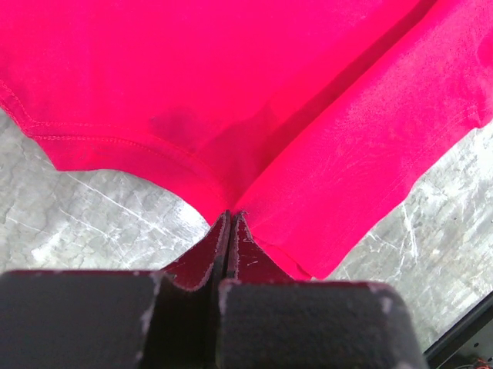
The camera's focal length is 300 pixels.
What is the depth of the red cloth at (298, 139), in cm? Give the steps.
Real size ~ 28.2 cm
Edge pixels: (33, 139), (459, 139)
Size in pixels = 459 - 33 = 426 px
Depth = focal length * real size / size in pixels = 300 * 28.2 / 426 = 19.9 cm
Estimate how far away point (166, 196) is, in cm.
19.8
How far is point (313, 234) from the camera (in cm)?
21.4
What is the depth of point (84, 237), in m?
0.194
